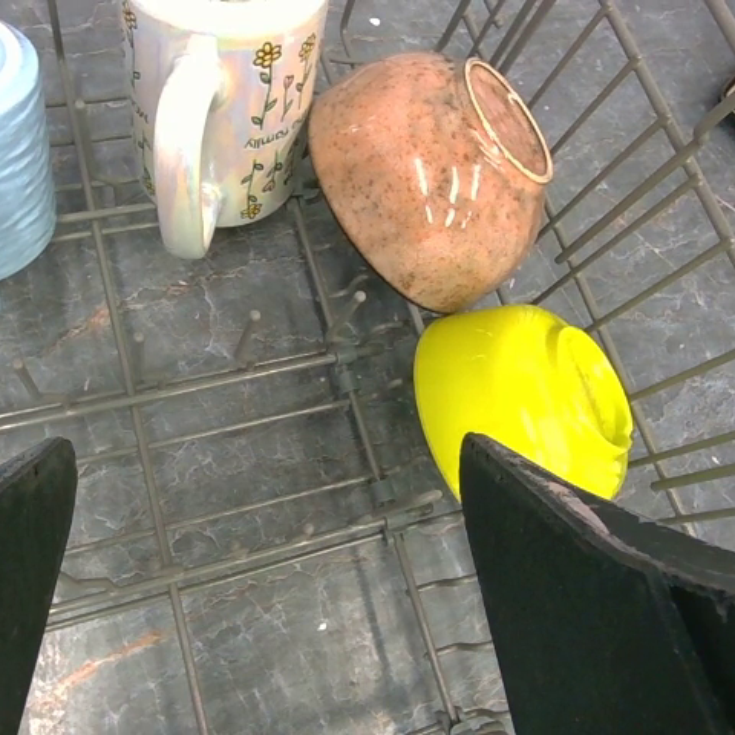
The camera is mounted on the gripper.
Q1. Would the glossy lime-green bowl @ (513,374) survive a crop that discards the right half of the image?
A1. no

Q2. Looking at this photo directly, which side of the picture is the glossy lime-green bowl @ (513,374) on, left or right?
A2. right

